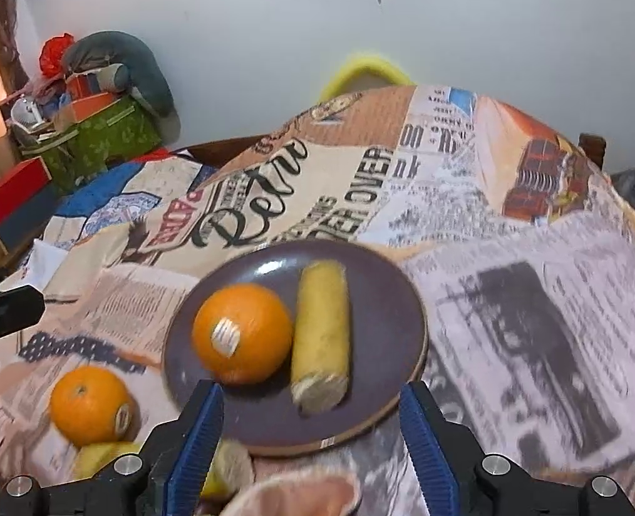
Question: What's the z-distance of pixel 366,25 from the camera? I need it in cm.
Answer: 125.2 cm.

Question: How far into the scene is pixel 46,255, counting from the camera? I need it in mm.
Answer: 674 mm.

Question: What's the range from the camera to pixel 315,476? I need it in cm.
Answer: 17.3 cm.

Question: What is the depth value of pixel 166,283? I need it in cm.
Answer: 34.2 cm.

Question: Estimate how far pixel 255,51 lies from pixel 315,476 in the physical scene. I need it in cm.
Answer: 157.8 cm.

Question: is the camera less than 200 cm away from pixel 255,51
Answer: Yes.

